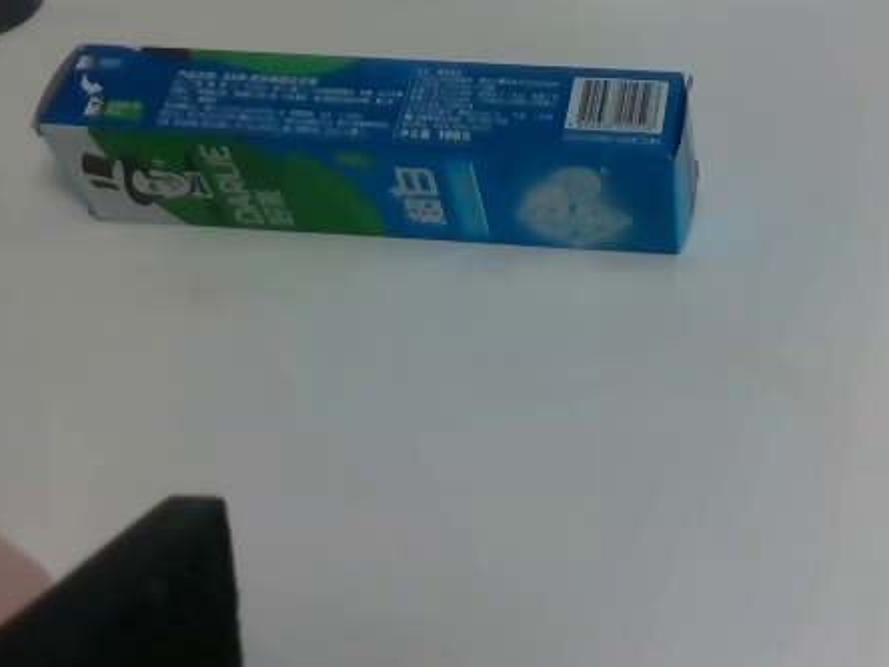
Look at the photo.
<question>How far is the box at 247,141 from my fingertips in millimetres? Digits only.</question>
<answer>361</answer>
